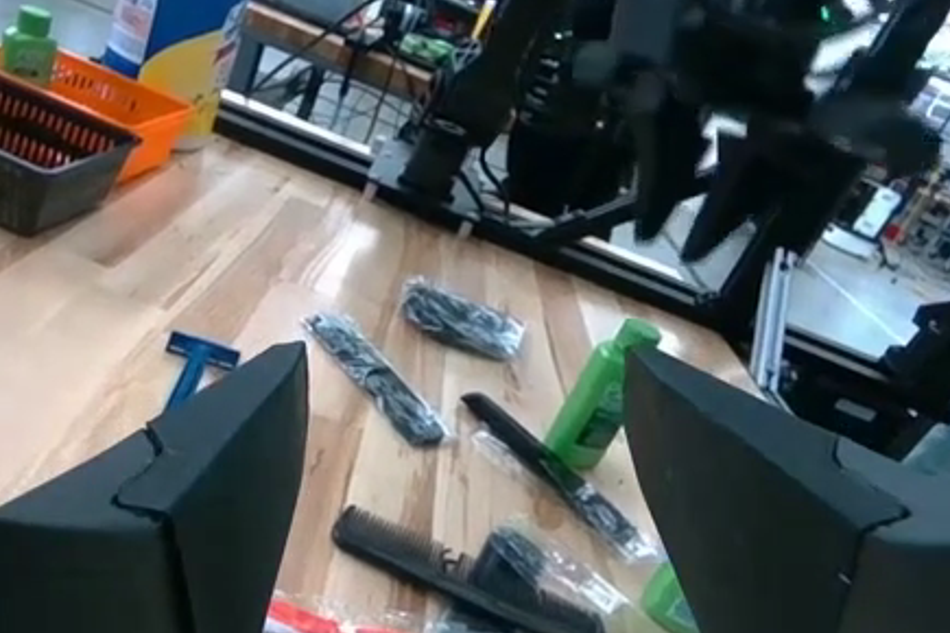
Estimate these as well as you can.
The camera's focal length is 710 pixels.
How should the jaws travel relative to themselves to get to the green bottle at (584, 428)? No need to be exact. right by 99 mm; down by 182 mm; forward by 270 mm
